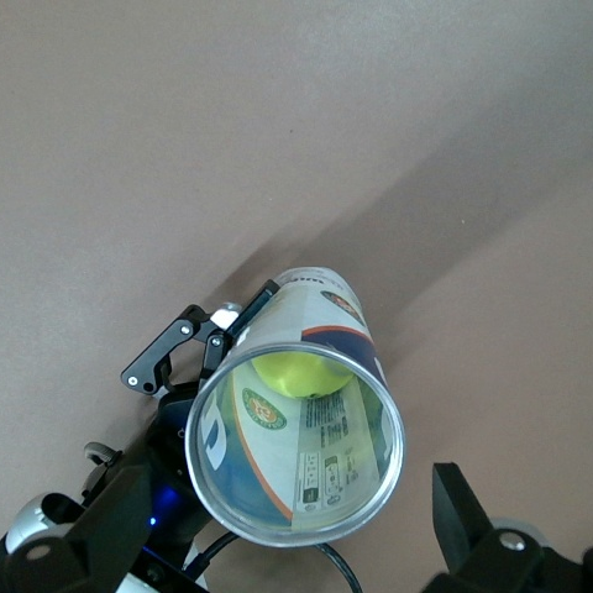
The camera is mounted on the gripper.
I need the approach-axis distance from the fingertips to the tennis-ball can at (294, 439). The tennis-ball can at (294, 439) is 0.061 metres ahead.
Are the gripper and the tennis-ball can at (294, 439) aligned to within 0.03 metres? Yes.
